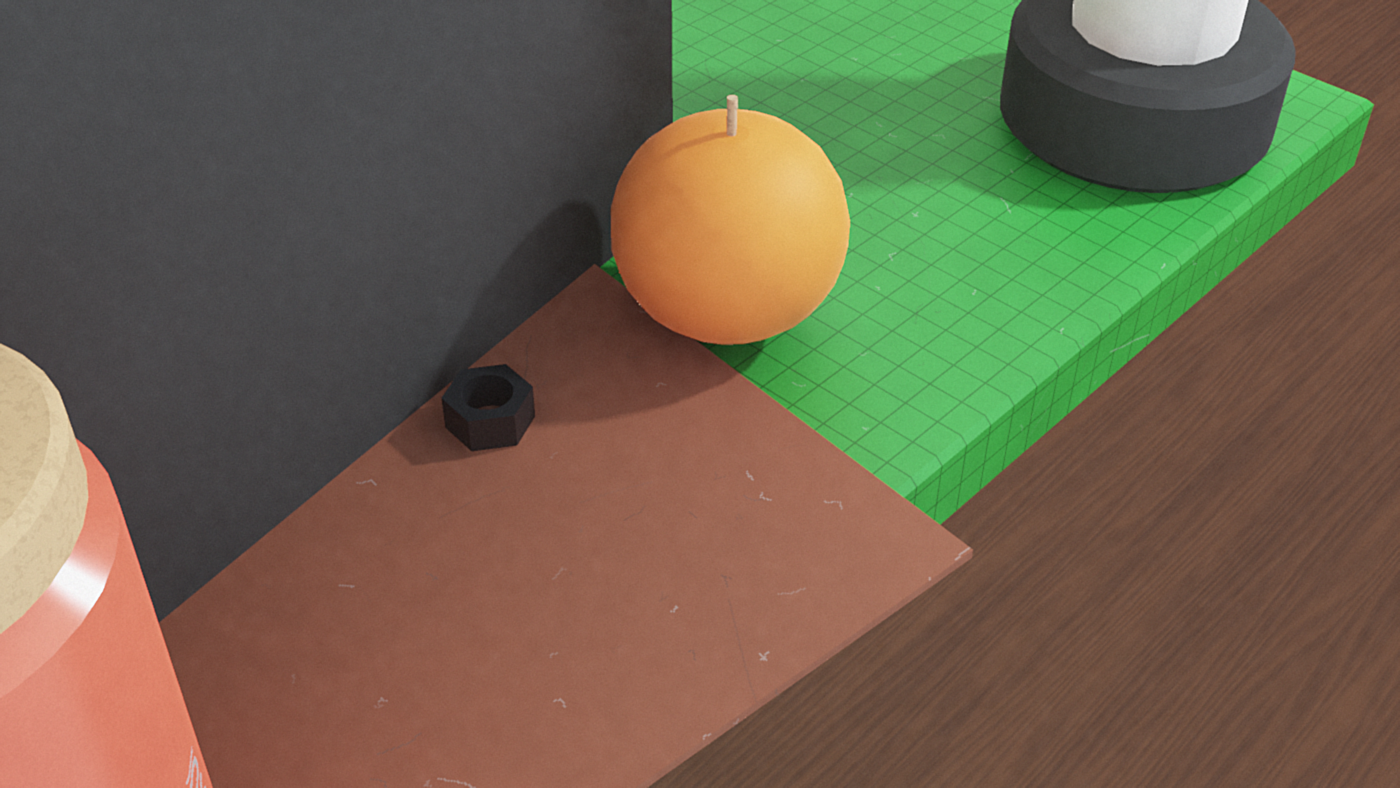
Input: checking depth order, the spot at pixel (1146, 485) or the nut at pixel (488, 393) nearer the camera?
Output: The nut at pixel (488, 393).
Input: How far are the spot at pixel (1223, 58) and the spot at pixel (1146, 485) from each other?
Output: Around 113.7 cm.
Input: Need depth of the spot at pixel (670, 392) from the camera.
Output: Around 41.2 cm.
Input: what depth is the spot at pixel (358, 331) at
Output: Around 37.5 cm.
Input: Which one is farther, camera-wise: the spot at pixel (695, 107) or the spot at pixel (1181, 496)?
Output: The spot at pixel (1181, 496).
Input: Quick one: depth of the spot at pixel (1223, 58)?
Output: Around 47.4 cm.
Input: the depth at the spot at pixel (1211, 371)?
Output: Around 168.6 cm.
